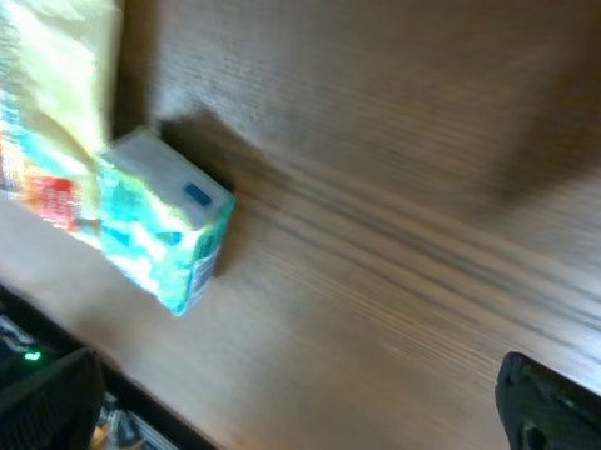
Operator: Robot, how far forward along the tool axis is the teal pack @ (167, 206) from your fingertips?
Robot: 68mm.
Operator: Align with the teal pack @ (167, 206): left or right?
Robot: I'm going with left.
